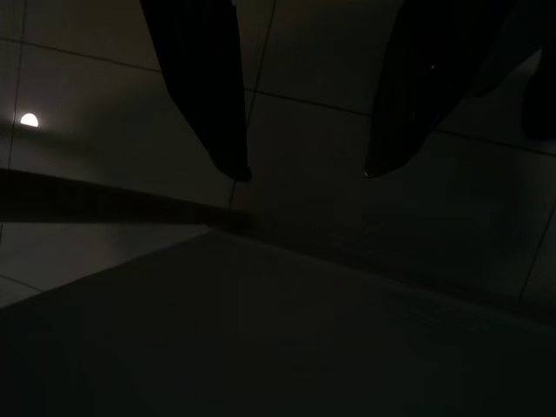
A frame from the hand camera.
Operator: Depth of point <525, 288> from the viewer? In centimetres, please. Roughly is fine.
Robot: 60
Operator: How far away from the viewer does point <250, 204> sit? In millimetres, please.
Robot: 708
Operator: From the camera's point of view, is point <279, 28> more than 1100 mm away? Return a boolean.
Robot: false
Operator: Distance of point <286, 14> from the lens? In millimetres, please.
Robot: 638
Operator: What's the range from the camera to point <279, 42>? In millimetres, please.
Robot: 647
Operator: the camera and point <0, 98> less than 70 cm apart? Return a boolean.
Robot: false
